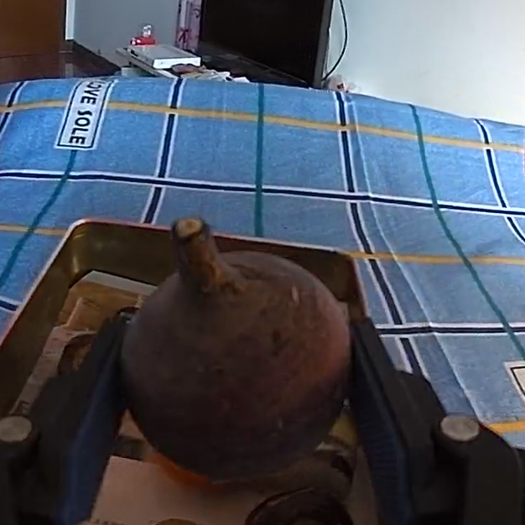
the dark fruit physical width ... 4 cm
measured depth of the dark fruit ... 9 cm
